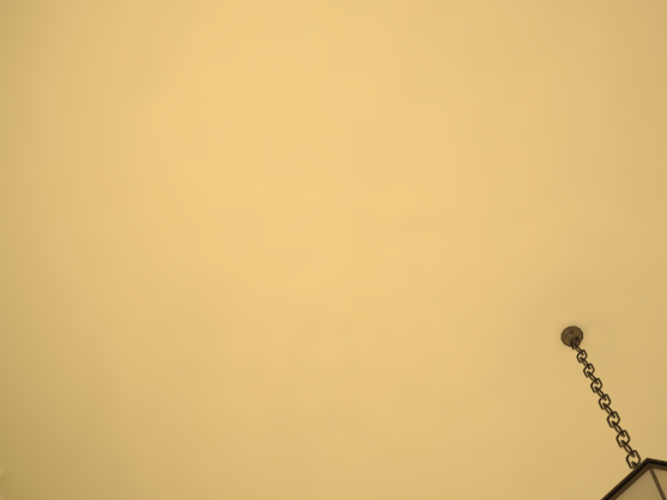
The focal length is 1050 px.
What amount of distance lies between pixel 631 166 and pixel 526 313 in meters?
0.82

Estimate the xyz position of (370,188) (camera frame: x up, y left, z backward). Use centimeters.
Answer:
(28, -17, -498)

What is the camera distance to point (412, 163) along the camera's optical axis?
4944 millimetres

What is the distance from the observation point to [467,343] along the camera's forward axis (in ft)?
16.9

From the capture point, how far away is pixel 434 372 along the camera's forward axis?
5179 mm

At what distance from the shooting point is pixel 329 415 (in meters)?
5.27

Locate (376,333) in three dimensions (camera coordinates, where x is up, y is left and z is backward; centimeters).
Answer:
(-41, -21, -515)

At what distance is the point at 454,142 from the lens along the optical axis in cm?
491

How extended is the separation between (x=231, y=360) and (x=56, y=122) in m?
1.41

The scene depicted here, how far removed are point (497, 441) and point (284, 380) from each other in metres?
1.12

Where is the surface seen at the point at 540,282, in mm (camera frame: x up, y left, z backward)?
(-162, -983, -5044)

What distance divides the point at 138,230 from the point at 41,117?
68 cm

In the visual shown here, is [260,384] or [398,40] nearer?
[398,40]

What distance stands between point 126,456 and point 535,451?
2114 mm

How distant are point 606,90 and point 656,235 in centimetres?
71

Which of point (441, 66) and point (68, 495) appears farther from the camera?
point (68, 495)

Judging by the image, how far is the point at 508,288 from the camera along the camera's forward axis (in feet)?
16.6

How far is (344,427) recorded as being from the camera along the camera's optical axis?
5.28m

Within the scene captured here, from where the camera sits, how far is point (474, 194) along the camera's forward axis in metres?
4.96

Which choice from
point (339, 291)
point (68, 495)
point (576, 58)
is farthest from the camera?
point (68, 495)

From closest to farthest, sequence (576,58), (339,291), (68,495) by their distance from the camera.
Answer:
(576,58), (339,291), (68,495)

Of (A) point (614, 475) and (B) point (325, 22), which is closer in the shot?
(B) point (325, 22)

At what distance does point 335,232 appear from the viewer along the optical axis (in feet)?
16.5
